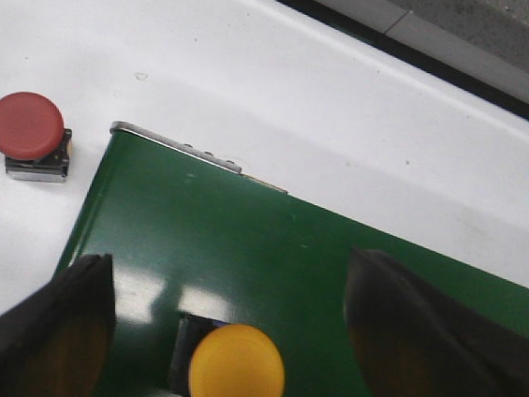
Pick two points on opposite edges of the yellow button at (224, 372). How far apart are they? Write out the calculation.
True size ≈ 3.7 cm
Endpoints: (189, 372), (284, 372)
Apparent size = 284 - 189 = 95 px
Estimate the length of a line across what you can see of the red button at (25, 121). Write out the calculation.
True size ≈ 3.7 cm
Endpoints: (25, 92), (25, 159)
Apparent size = 159 - 92 = 67 px
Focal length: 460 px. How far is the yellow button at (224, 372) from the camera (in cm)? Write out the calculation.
Depth = focal length × true size / apparent size = 460 × 3.7 / 95 = 17.9 cm
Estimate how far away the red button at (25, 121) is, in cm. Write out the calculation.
Depth = focal length × true size / apparent size = 460 × 3.7 / 67 = 25.4 cm
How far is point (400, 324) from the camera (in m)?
0.09
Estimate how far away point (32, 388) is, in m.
0.07
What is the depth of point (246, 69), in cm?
37.0
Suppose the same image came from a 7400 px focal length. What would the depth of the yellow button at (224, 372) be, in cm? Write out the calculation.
Depth = focal length × true size / apparent size = 7400 × 3.7 / 95 = 288.2 cm
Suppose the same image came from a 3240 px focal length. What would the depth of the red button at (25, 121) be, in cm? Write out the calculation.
Depth = focal length × true size / apparent size = 3240 × 3.7 / 67 = 178.9 cm
